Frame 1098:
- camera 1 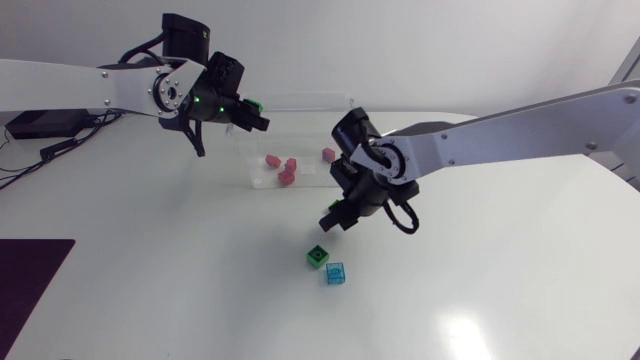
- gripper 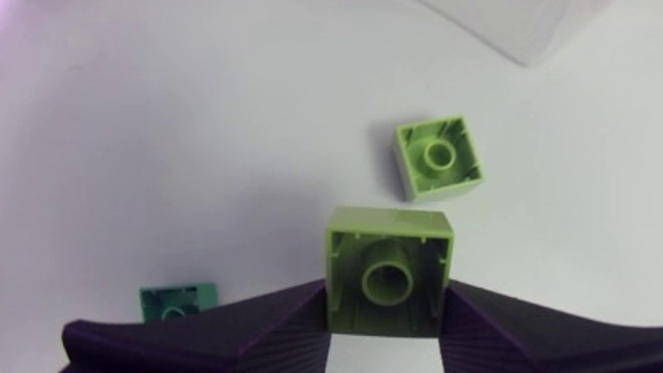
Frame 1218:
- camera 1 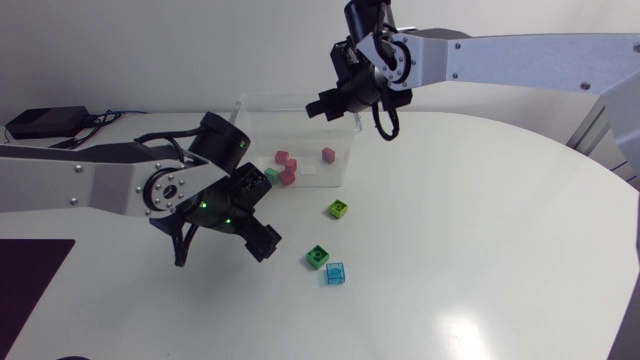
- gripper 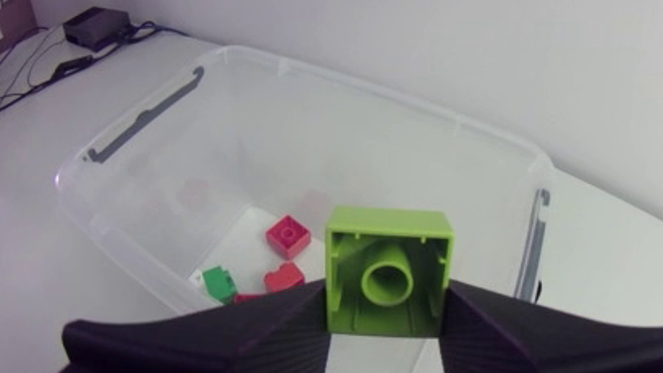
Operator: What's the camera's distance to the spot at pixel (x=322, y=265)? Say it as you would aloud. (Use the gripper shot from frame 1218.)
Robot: Thirty-five centimetres.
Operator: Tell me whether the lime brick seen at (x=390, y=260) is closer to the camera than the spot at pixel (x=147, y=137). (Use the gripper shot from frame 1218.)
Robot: Yes.
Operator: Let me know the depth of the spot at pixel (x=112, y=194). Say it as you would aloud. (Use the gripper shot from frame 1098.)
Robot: Eighteen centimetres.
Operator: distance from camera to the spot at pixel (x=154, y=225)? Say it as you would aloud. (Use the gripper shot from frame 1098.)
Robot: Seventeen centimetres.
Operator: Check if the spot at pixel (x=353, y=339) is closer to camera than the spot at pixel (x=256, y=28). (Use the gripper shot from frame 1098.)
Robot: Yes.
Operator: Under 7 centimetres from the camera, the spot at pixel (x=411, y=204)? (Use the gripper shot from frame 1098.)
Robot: No.
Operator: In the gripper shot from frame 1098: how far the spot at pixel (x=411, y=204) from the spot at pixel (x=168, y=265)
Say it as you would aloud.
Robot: Twelve centimetres.
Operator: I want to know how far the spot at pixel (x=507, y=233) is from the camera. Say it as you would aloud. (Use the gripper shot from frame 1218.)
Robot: Twenty-three centimetres.
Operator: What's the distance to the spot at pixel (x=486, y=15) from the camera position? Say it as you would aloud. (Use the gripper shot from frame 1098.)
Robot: Nineteen centimetres.
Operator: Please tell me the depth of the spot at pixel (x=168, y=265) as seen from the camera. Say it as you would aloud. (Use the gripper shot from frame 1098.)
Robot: Seventeen centimetres.
